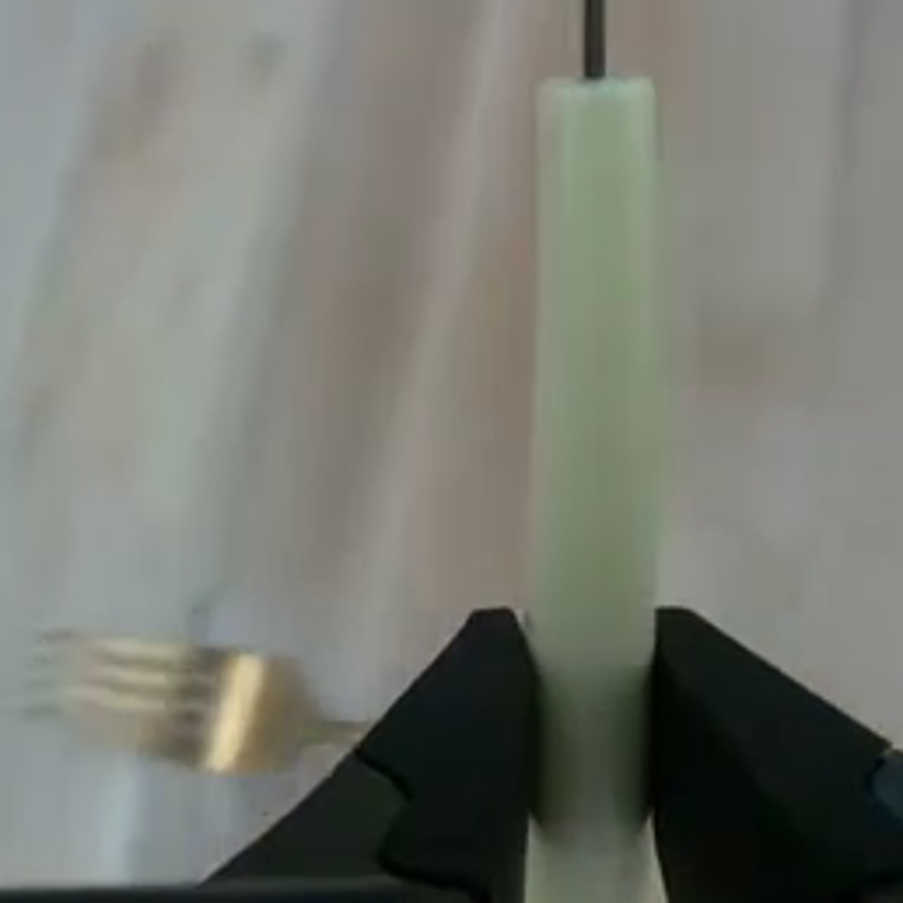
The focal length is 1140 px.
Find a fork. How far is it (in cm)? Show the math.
Pixel: (204, 705)
Edge pixels: (192, 763), (205, 645)
Apparent size = sqrt((205 - 192)**2 + (763 - 645)**2) = 119 px
Real size ~ 2.4 cm
Depth = focal length * real size / apparent size = 1140 * 2.4 / 119 = 23.0 cm
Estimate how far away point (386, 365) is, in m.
0.250
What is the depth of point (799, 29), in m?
0.275
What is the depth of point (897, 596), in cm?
23.7
